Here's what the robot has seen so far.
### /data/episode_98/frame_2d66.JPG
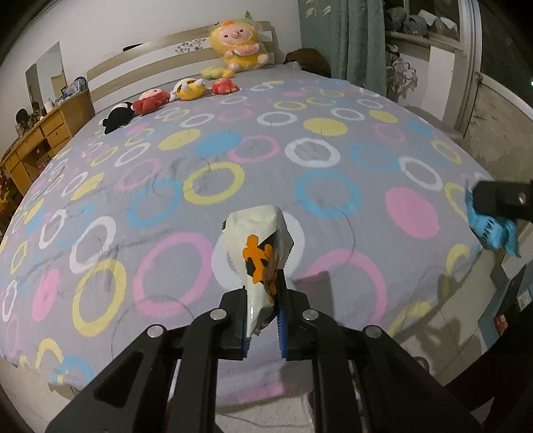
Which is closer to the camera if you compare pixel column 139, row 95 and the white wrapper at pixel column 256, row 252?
white wrapper at pixel column 256, row 252
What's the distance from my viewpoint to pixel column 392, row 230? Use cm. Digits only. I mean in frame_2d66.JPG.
22.2
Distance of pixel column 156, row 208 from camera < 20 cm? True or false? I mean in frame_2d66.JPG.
false
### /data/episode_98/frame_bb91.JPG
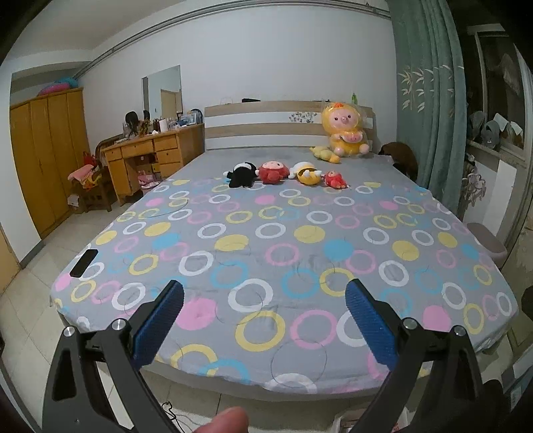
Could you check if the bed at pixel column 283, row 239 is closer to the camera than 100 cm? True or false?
true
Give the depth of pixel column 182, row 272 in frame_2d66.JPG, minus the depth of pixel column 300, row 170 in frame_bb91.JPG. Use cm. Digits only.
-88.5
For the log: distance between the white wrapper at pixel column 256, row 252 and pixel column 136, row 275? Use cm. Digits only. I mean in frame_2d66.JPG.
18.9
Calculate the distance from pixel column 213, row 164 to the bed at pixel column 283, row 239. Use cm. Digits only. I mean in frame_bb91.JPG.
113.7
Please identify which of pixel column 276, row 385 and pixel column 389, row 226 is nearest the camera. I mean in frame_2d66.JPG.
pixel column 276, row 385
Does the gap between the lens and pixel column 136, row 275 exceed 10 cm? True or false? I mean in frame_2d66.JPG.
true
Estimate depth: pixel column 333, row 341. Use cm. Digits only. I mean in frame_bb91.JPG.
35.5
